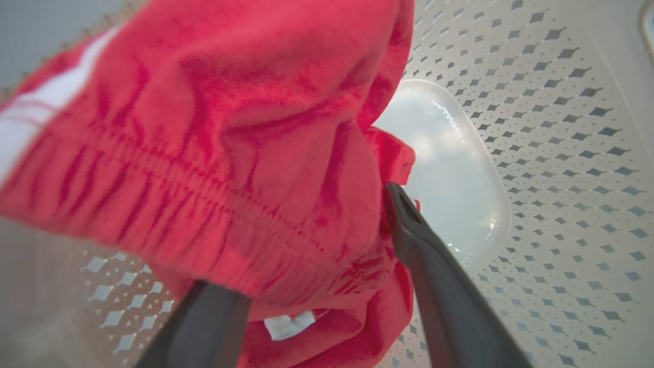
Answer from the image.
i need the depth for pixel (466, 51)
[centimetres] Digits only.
16

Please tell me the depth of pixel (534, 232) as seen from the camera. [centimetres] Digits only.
20

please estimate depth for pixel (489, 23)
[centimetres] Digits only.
14

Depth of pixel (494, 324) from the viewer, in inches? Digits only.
2

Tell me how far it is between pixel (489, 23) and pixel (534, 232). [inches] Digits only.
7

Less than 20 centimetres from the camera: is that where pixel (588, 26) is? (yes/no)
Yes

